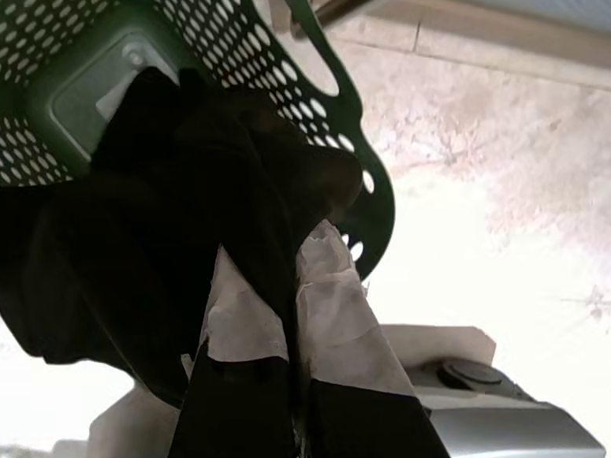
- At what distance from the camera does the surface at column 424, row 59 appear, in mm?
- 736 millimeters.
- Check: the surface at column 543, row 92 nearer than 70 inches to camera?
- Yes.
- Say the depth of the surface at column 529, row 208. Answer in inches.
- 32.8 inches.
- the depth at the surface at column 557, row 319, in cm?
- 89.1 centimeters.
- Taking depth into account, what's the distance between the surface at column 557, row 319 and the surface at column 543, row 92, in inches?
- 14.3 inches.
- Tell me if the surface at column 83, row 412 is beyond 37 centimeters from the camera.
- Yes.
